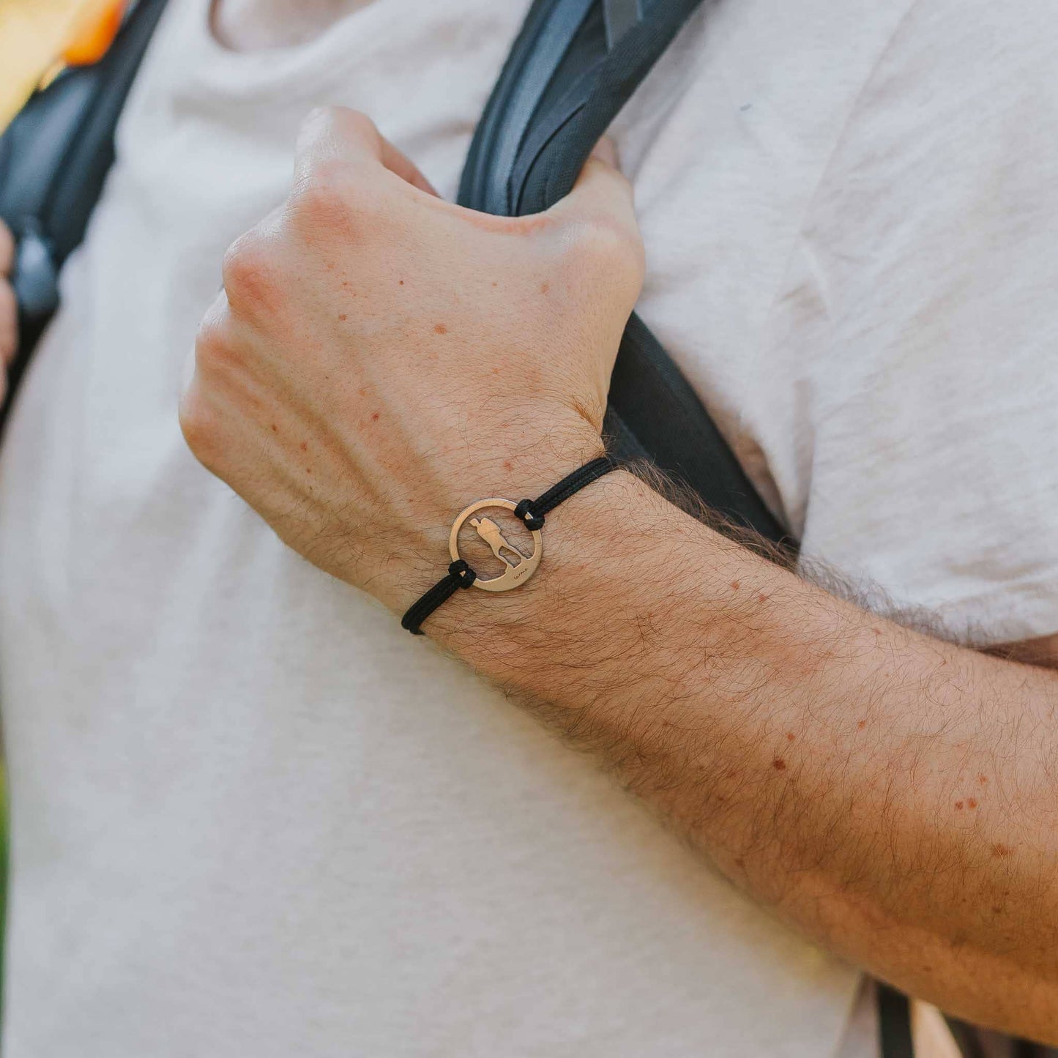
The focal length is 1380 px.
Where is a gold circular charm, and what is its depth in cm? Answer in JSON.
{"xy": [498, 547], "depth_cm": 30.3}
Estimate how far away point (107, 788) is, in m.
0.40
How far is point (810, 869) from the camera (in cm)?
31.1
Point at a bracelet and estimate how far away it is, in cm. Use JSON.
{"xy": [501, 545], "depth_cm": 30.3}
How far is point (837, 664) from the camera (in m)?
0.30
